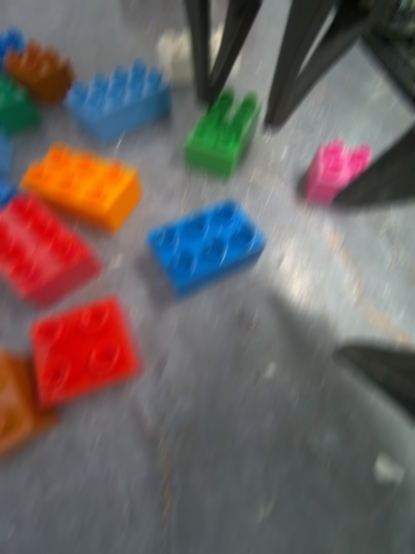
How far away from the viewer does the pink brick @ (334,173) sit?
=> 13.8 cm
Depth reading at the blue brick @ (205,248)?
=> 10.9 cm
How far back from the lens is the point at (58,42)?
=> 23.0 cm
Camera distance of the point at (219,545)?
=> 8.1 cm
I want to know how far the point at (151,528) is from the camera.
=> 8.2 cm
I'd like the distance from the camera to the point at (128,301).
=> 11.8 cm
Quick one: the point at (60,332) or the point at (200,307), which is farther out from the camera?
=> the point at (200,307)
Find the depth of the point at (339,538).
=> 8.3 cm
